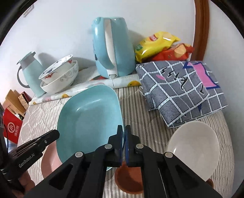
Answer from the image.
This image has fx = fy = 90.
> Let me know the depth of the blue plate near <90, 117>. [mm]
177
> What's the distance to the white bowl near <195, 146> from the camera position, in mm?
152
> From where this photo was taken, how far away is the point at <49, 133>, in mm?
122
> Estimate the distance between the camera and the point at <153, 106>. [mm]
218
